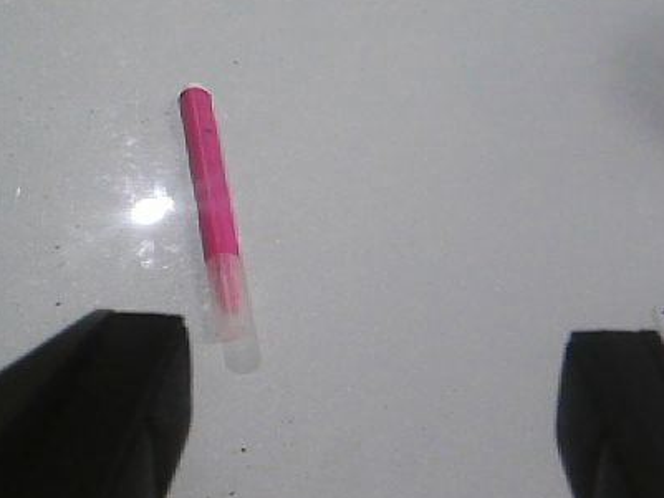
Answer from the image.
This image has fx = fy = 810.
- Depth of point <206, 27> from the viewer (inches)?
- 17.3 inches
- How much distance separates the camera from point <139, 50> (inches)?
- 17.0 inches
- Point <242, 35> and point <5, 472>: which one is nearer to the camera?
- point <5, 472>
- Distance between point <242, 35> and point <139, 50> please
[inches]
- 2.1 inches
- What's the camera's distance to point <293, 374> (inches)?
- 13.8 inches
